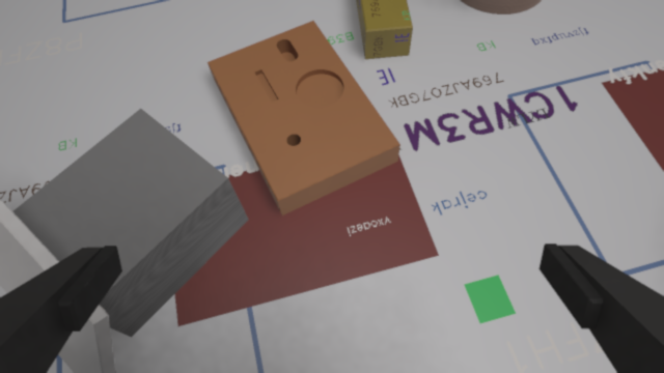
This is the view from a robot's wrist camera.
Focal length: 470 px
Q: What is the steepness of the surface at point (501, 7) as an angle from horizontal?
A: Approx. 80 deg
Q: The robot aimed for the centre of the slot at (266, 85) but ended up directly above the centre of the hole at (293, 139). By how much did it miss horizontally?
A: Approx. 4 cm
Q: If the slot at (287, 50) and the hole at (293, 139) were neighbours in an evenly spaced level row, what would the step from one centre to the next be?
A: Approx. 6 cm
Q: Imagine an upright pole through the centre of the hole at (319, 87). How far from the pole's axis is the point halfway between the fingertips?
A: Approx. 13 cm
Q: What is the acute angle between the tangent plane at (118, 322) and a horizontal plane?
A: Approx. 90 deg
